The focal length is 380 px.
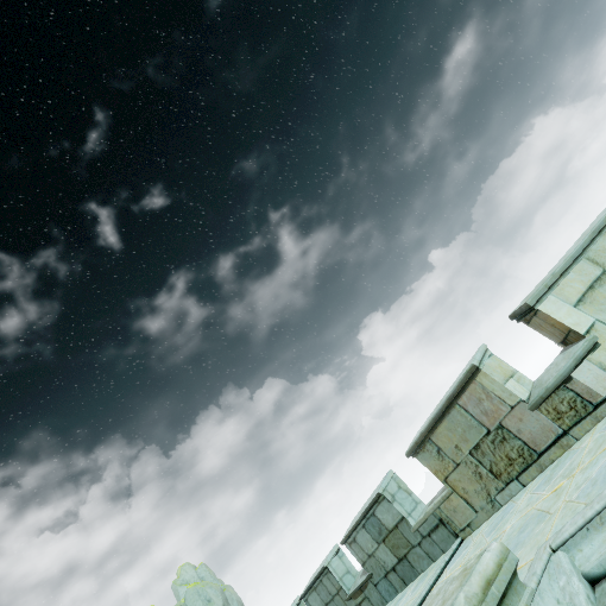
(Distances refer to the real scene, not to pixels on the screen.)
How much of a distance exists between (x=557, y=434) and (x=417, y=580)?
4.18 metres

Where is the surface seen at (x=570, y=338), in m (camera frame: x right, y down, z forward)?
(3.60, 0.46, 5.40)

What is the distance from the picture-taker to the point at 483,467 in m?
6.04

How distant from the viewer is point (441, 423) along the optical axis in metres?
6.34

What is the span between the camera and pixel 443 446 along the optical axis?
6.42 m

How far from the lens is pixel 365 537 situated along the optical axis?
8.35 m

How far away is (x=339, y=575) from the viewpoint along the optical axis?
9653 mm

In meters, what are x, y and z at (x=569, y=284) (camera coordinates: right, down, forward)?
(3.68, -0.27, 5.52)

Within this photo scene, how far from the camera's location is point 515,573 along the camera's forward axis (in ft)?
8.58

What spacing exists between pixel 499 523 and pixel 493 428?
1.20 m

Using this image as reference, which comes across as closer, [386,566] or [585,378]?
[585,378]

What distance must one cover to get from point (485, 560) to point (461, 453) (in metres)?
3.91

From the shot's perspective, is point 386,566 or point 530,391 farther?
point 386,566

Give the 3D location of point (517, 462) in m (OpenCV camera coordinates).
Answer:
(3.00, 2.24, 5.64)

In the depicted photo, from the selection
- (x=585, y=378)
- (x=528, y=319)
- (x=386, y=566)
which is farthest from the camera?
(x=386, y=566)

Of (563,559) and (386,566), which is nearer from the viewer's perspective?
(563,559)

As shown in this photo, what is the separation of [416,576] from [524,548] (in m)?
4.89

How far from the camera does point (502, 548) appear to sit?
2679mm

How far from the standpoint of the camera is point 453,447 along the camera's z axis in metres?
6.31

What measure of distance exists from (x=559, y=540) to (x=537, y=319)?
3526 mm

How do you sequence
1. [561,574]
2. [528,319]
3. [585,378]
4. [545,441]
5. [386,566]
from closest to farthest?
[561,574] → [585,378] → [545,441] → [528,319] → [386,566]

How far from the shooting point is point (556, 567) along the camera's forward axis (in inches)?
108

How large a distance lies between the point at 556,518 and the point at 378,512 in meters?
4.94
